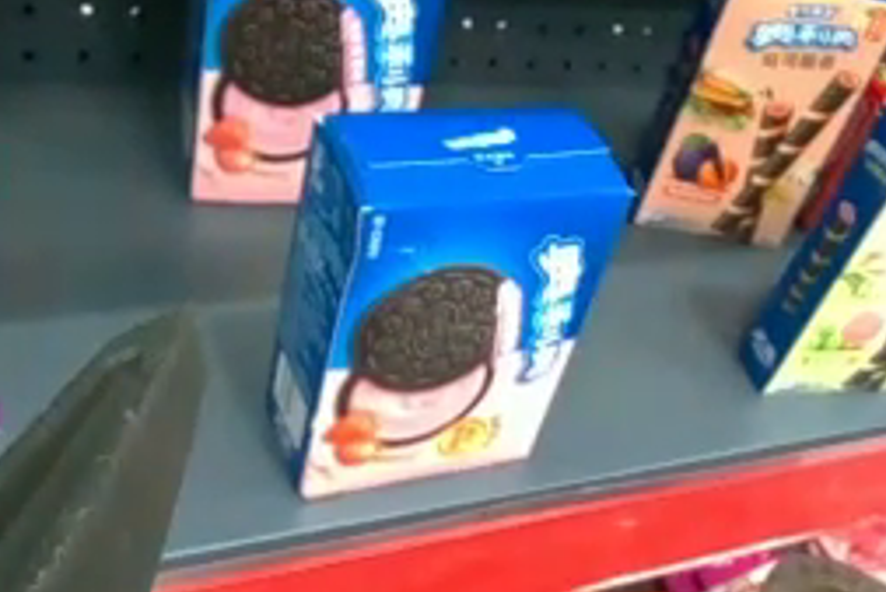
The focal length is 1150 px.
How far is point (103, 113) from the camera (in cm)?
56.2
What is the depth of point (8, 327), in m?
0.453
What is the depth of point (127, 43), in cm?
57.1
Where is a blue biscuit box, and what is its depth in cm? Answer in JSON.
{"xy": [467, 204], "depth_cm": 35.5}
